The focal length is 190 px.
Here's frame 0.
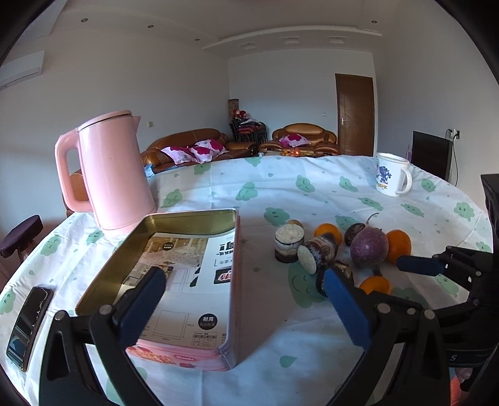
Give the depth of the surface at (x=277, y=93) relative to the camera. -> That's 374.5 centimeters.
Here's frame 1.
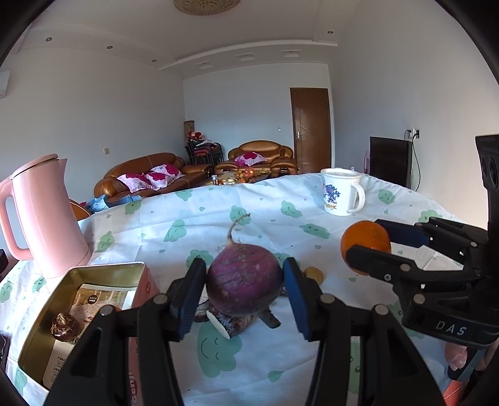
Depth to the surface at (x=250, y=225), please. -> Somewhere near 39.3 centimeters.
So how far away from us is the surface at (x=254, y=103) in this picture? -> 384.7 centimeters.
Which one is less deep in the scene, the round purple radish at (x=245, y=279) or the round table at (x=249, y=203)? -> The round purple radish, I think.
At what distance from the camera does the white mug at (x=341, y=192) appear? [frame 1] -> Approximately 37.8 centimeters.
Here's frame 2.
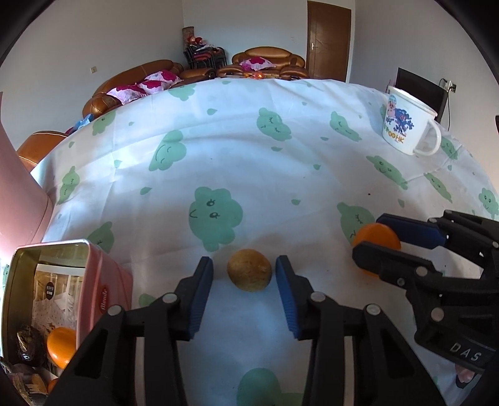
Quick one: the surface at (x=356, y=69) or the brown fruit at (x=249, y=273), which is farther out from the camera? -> I'd go with the surface at (x=356, y=69).
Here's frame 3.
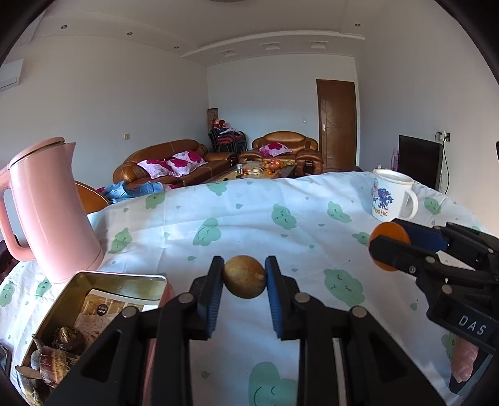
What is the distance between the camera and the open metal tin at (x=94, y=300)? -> Maybe 17.7 centimeters.
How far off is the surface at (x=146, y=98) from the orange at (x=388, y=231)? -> I get 351.0 centimeters.
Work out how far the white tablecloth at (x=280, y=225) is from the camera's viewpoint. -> It's roughly 34.5 centimeters from the lens.
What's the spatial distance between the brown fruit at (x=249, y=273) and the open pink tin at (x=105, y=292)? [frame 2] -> It comes to 8.9 centimeters.
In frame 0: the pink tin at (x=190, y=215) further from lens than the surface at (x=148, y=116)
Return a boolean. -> False
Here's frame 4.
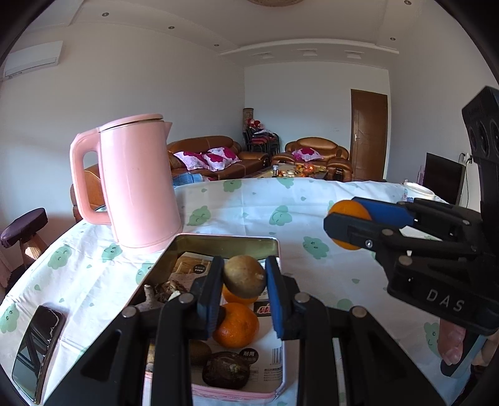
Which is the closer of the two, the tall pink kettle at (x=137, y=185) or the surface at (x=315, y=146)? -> The nearer one is the tall pink kettle at (x=137, y=185).
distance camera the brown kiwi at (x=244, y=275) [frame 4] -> Somewhere near 10.1 centimeters.
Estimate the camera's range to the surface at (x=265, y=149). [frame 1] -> Close to 375.4 centimeters.
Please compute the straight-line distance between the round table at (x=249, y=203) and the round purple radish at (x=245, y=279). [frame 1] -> I get 35.7 centimeters.
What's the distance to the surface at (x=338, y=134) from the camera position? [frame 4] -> It's about 362.1 centimeters away.
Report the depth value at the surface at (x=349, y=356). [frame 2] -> Close to 8.0 centimeters.
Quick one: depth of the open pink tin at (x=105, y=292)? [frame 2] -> That's 8.4 centimeters.
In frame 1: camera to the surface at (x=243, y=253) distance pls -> Maybe 11.2 centimeters.
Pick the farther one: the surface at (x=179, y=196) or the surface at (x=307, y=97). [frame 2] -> The surface at (x=307, y=97), by depth.
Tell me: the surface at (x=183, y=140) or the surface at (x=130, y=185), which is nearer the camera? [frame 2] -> Should be the surface at (x=130, y=185).
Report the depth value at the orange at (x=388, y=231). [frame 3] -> 11.2 centimeters, roughly.
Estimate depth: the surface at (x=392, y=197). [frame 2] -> Approximately 16.0 centimeters.
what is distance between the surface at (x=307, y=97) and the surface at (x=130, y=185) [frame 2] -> I'd say 28.7 centimeters.
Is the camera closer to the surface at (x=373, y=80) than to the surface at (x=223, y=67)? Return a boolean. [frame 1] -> True
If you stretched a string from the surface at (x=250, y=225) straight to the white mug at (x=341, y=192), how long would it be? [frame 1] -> Around 21.3 centimeters.
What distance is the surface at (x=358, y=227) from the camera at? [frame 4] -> Around 10.1 centimeters.
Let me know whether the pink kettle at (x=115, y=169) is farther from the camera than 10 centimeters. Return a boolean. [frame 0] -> True
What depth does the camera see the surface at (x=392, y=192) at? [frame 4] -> Around 44.6 centimeters.
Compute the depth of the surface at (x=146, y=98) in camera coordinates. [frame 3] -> 246.1 centimeters from the camera.
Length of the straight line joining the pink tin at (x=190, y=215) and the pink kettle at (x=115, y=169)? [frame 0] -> ~17.6 centimeters
